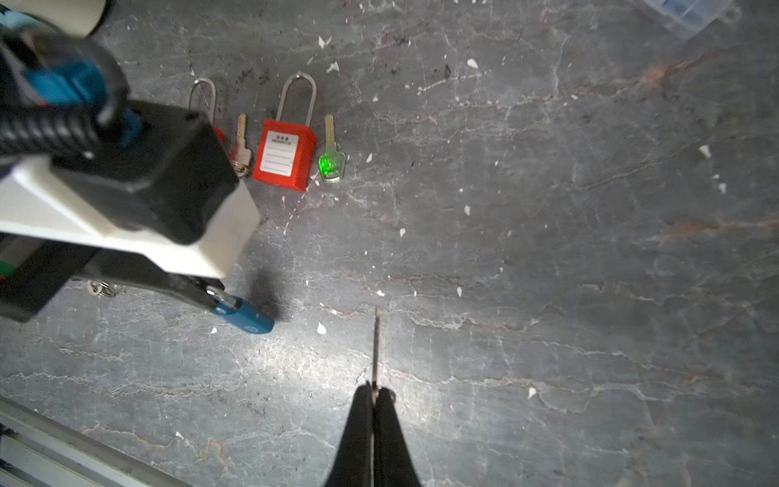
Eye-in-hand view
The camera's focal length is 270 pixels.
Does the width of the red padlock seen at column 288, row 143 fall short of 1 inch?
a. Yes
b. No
b.
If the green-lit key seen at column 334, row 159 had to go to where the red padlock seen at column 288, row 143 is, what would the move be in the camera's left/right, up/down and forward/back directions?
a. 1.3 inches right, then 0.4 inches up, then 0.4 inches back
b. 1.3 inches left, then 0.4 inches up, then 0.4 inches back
b.
